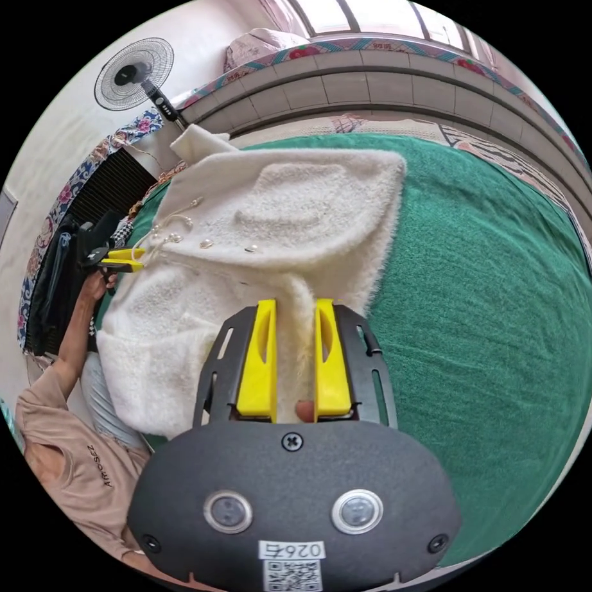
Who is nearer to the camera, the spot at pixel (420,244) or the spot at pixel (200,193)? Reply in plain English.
The spot at pixel (420,244), I think.
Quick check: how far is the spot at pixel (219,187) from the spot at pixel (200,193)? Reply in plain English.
Roughly 7.6 cm.
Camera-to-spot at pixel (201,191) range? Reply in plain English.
43.6 cm from the camera.
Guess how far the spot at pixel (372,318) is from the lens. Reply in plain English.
About 20.1 cm.
